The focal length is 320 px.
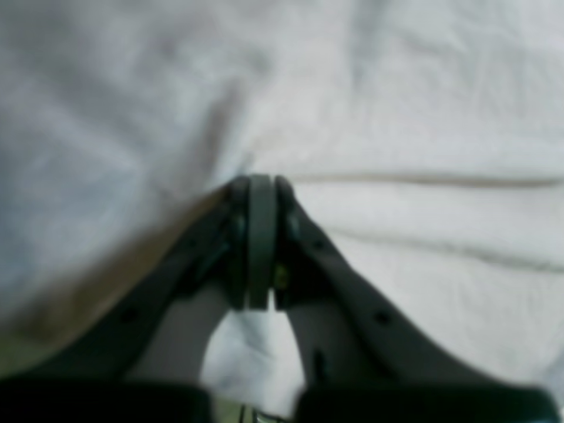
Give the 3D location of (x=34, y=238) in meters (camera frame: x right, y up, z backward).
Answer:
(-0.082, -0.009, -0.099)

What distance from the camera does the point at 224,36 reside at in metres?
0.11

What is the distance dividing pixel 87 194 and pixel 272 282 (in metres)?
0.07

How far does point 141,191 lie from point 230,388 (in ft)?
0.33

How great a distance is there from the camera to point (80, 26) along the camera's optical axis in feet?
0.30

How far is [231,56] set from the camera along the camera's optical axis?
0.11 m

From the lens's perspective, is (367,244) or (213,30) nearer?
(213,30)

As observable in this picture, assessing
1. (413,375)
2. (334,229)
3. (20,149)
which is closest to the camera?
(413,375)

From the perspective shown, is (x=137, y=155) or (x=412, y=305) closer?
(x=137, y=155)

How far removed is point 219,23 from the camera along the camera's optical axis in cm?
10.5

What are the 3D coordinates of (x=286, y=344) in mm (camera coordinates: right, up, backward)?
(2, -63, -151)

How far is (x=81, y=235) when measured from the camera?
0.343 feet

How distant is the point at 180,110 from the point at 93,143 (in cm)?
3.0

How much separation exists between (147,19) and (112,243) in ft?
0.24

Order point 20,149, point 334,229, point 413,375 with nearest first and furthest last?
1. point 413,375
2. point 20,149
3. point 334,229

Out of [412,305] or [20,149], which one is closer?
[20,149]

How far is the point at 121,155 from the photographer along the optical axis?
0.340 feet

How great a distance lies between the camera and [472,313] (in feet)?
0.68

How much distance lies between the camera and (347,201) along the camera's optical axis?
0.15m

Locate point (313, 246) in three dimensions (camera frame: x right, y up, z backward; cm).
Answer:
(0.8, -0.9, -8.7)

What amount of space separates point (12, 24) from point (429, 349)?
131 mm

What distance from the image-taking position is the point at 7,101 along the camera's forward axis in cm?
8.7
